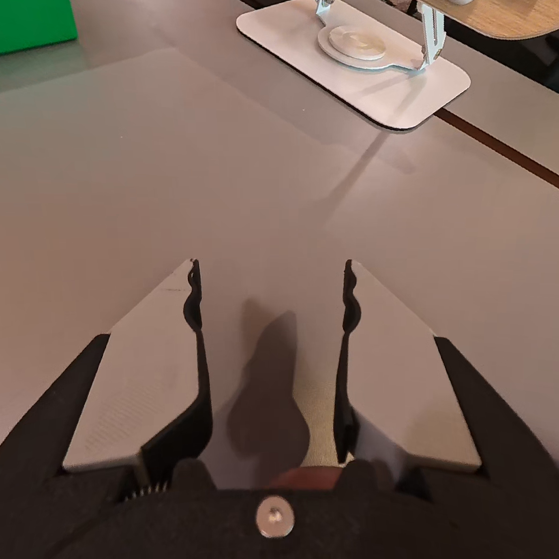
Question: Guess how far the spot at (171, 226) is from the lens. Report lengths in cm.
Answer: It's 21 centimeters away.

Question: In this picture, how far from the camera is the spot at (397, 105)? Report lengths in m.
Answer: I'd estimate 0.32 meters.

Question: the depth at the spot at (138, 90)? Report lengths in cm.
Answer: It's about 27 centimeters away.

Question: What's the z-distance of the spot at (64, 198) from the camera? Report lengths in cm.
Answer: It's roughly 21 centimeters from the lens.

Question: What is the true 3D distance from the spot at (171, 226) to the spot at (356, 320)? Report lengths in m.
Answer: My estimate is 0.15 meters.

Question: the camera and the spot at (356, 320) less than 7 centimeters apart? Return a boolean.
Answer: False

